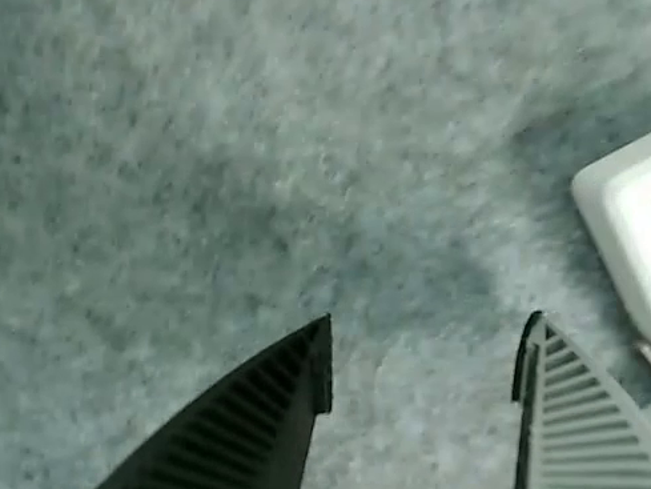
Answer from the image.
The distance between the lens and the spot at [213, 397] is 10.3 centimeters.
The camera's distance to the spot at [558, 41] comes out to 11.3 centimeters.
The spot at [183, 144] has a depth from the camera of 12.9 centimeters.
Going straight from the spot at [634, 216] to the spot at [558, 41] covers 3.7 centimeters.
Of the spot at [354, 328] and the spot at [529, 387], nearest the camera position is the spot at [529, 387].
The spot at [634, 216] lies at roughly 10.0 centimeters from the camera.
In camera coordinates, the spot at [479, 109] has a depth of 11.8 centimeters.
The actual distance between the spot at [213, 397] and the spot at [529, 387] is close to 5.4 centimeters.
